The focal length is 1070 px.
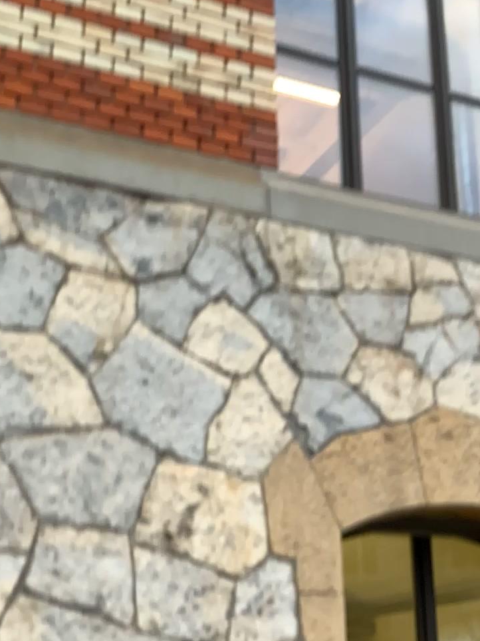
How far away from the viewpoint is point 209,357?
14.2 feet

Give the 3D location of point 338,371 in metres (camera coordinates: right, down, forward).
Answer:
(0.43, 0.22, 4.58)

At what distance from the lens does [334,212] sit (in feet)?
15.9

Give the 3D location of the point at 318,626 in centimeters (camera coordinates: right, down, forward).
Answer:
(31, 120, 412)

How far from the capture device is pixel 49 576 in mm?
3770

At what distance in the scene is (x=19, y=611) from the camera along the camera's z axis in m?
3.68

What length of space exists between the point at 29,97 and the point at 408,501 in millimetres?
2308

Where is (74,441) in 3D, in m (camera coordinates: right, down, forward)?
(-0.62, 0.45, 3.98)

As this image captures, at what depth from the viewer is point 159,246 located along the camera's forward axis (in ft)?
14.4

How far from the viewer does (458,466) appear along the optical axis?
4.66 m

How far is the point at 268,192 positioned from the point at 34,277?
1168mm

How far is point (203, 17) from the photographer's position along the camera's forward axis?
5.02 metres

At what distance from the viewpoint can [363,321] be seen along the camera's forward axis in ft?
15.4

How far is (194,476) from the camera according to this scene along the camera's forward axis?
13.6ft
